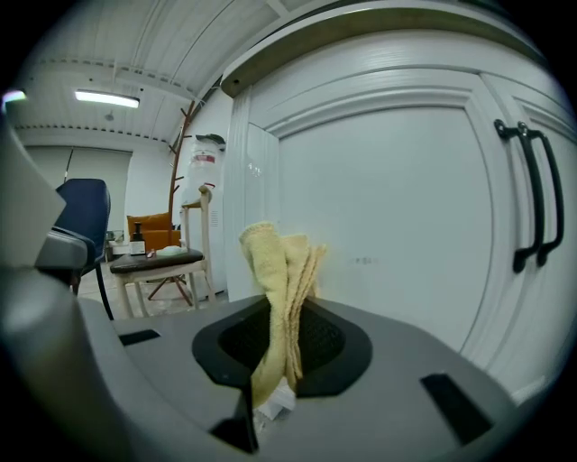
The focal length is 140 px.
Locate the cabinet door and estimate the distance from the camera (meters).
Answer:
(406, 235), 0.080 meters

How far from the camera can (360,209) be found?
9.8 centimetres

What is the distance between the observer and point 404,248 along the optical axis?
3.20 inches

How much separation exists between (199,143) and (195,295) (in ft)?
3.854

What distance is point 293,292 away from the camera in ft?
0.290

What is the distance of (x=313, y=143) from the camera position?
0.382ft

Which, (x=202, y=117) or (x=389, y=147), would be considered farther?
(x=202, y=117)

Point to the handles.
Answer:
(538, 200)

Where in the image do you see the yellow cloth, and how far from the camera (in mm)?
[279, 298], 87 mm

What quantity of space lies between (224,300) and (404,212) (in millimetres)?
1148

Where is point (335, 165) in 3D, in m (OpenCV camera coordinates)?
(0.041, -0.054, 0.107)

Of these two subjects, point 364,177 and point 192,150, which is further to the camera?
point 192,150

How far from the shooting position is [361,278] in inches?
3.87

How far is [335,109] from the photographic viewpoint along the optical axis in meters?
0.099

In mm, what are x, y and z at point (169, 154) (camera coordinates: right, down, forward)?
(-3071, -1929, 2599)

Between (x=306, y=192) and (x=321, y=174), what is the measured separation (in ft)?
0.070

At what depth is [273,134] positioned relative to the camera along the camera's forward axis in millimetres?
137

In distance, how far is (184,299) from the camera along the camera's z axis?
0.854 metres

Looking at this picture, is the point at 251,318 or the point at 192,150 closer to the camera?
the point at 251,318

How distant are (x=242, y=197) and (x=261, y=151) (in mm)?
61
